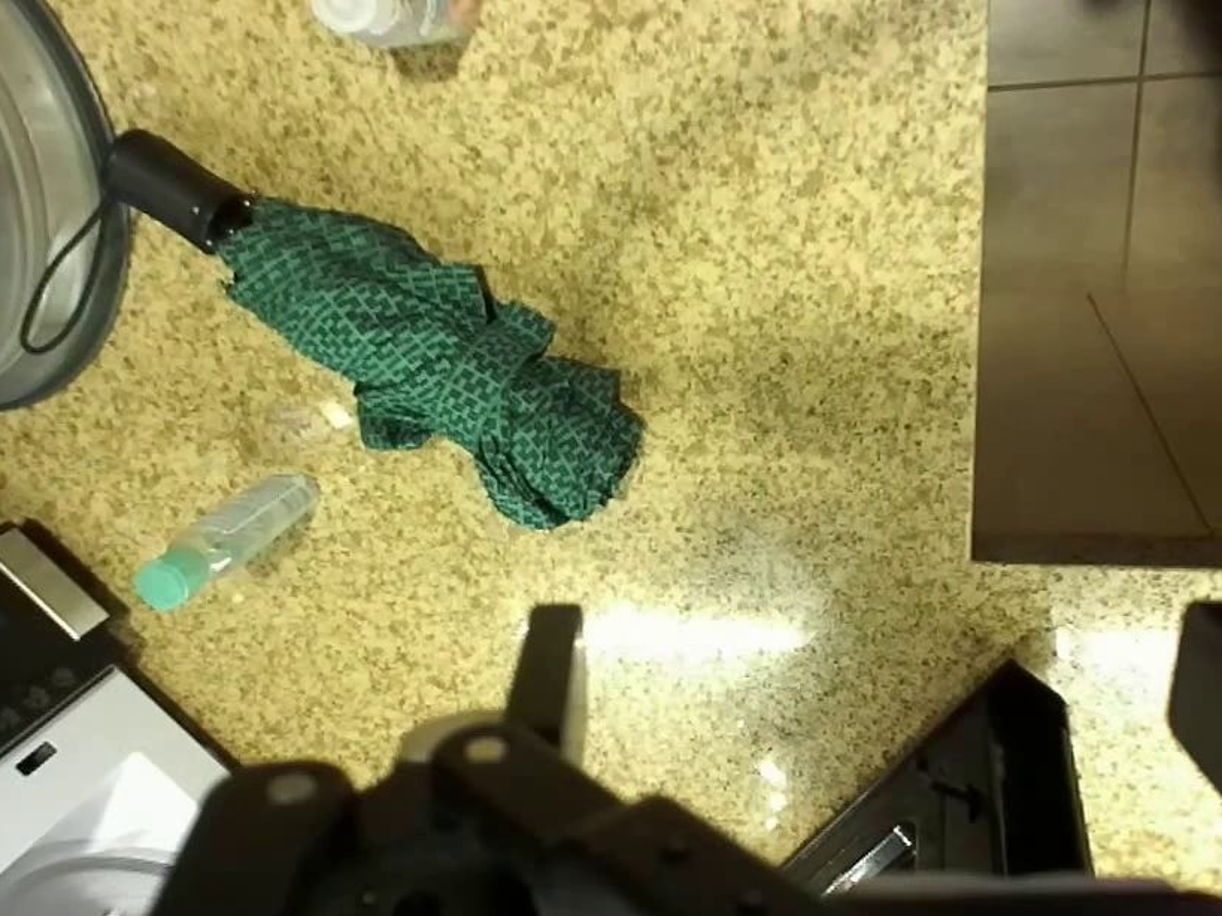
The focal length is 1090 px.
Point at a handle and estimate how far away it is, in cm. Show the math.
Pixel: (157, 176)
Edge pixels: (110, 151), (239, 228)
Span in the image = sqrt((239 - 110)**2 + (228 - 151)**2) = 150 px
Real span ~ 6.6 cm
Distance from the camera = focal length * real span / span in the image = 1090 * 6.6 / 150 = 48.0 cm
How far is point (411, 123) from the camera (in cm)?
50.2
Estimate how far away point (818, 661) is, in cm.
57.3
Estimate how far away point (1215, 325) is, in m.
1.07
